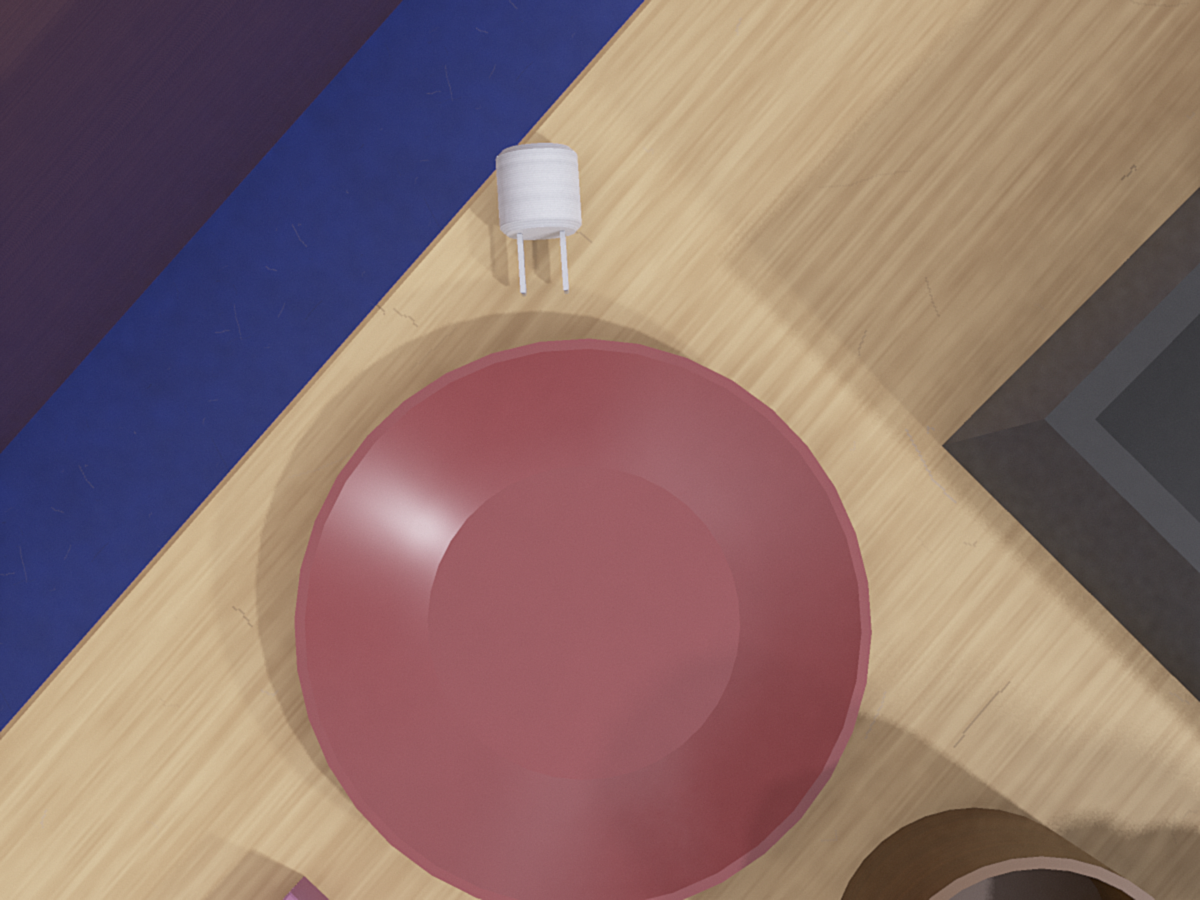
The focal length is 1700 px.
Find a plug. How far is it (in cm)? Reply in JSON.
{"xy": [538, 197], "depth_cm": 49.5}
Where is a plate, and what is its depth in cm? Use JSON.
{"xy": [583, 625], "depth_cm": 51.0}
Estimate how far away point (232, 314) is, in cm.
138.1
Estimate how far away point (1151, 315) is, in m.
0.398
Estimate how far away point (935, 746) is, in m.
0.512
